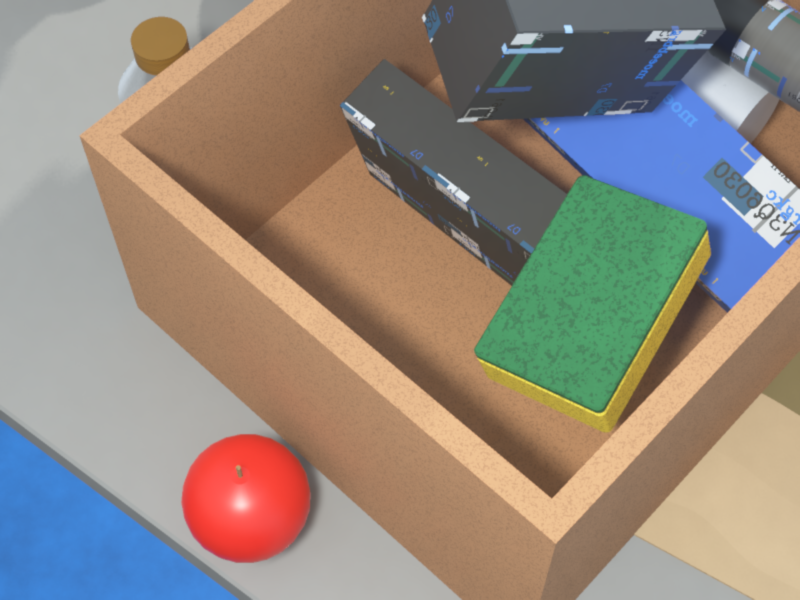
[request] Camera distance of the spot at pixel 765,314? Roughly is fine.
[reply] Estimated at 0.62 metres.
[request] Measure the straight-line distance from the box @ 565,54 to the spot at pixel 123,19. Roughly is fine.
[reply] approx 0.38 metres
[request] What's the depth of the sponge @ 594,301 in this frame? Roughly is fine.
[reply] It's 0.67 metres away.
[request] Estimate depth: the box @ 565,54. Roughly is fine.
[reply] About 0.66 metres from the camera.
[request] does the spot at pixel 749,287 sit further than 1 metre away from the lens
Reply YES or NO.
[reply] NO
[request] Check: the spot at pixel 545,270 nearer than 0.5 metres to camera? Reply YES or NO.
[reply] NO
